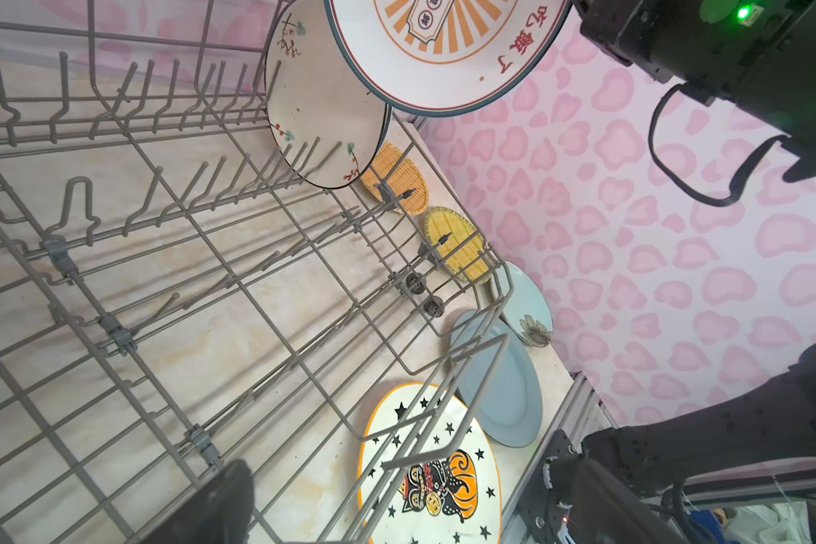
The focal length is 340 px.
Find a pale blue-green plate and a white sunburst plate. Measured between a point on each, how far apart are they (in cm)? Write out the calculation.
Pale blue-green plate: pixel (510, 405), depth ≈ 56.7 cm
White sunburst plate: pixel (440, 47), depth ≈ 28.4 cm
Difference in the image plane ≈ 40.4 cm
Depth difference = 56.7 − 28.4 = 28.3 cm
Total distance = √(difference in the image plane² + depth difference²) = √(40.4² + 28.3²) = 49.3 cm
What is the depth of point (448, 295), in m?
0.612
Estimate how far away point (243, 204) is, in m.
0.437
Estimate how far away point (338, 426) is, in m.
0.374
